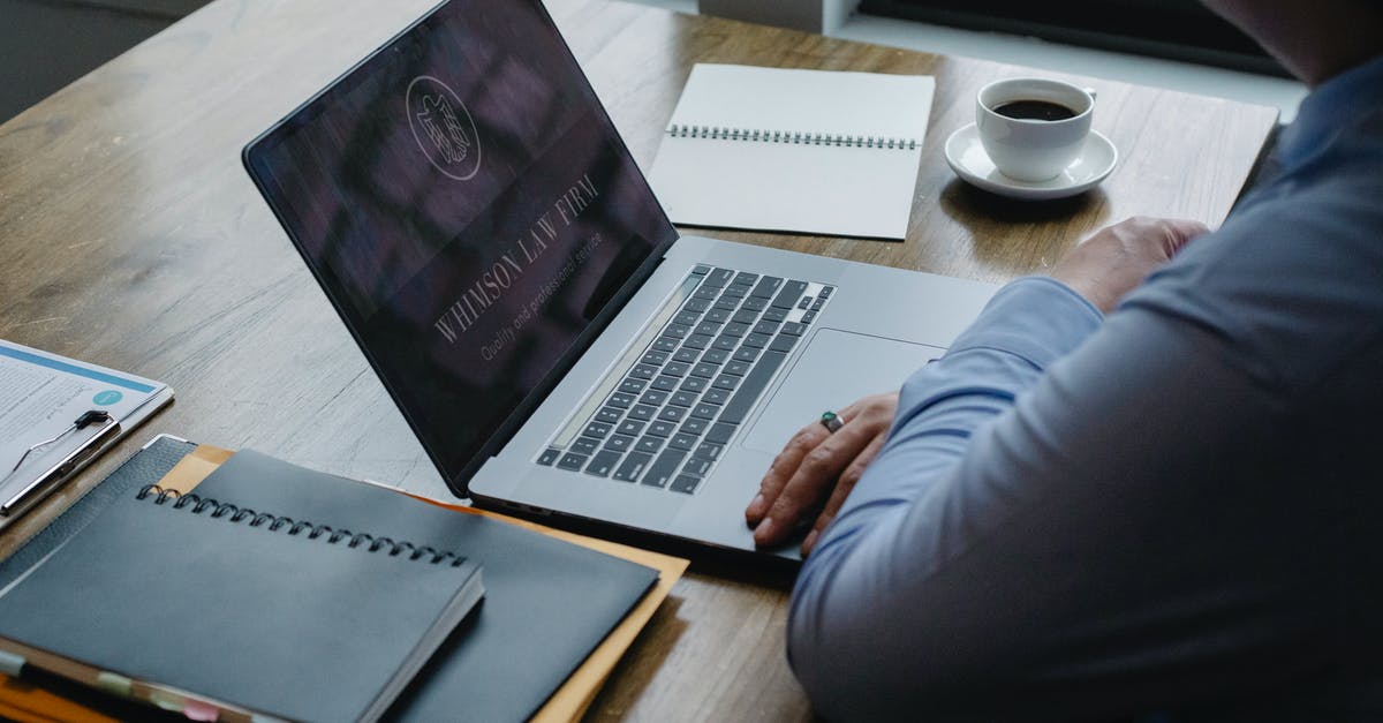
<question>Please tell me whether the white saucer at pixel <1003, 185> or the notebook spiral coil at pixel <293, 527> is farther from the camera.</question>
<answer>The white saucer.</answer>
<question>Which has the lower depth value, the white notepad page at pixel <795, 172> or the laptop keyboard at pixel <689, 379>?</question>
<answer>The laptop keyboard.</answer>
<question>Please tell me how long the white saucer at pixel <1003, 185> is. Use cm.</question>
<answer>13.9 cm.</answer>
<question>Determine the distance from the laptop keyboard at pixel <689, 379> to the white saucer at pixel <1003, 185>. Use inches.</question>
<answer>14.7 in.</answer>
